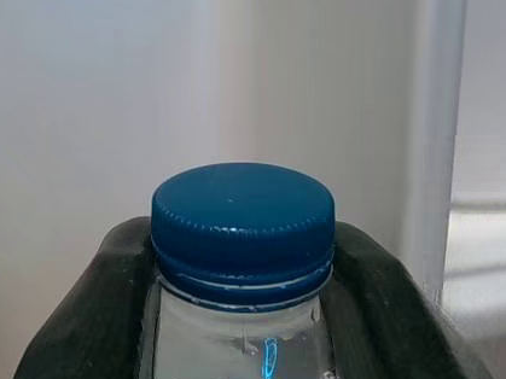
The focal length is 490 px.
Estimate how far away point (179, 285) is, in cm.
7.3
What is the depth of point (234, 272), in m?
0.07
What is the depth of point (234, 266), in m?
0.07
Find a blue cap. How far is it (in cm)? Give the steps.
Location: (243, 232)
Endpoints: (152, 234), (333, 234)
Size in the image = 333 − 152 = 181 px
True size ≈ 2.7 cm
Distance = focal length × true size ÷ size in the image = 490 × 2.7 ÷ 181 = 7.3 cm
